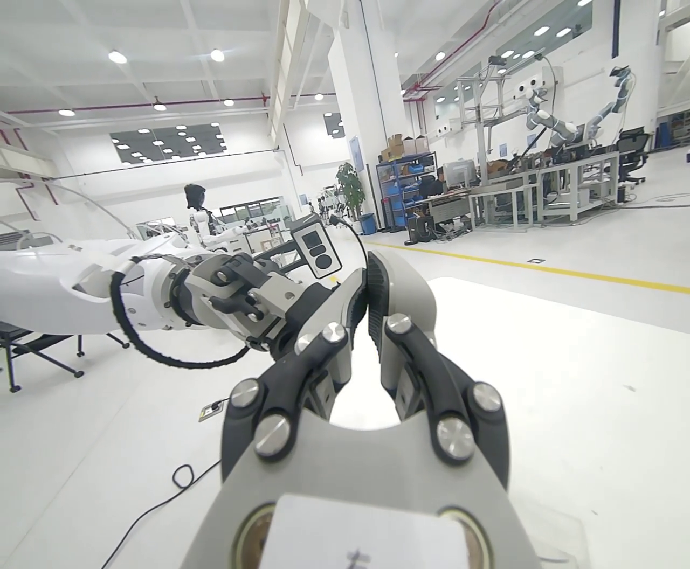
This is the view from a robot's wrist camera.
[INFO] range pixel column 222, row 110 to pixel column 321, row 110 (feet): 8.1
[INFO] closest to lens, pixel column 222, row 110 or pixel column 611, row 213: pixel column 611, row 213
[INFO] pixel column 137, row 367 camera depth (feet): 7.1
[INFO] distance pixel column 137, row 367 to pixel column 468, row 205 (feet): 15.4
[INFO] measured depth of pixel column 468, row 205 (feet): 13.4
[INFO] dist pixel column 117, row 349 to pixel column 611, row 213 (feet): 20.1
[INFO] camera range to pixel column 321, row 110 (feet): 21.0
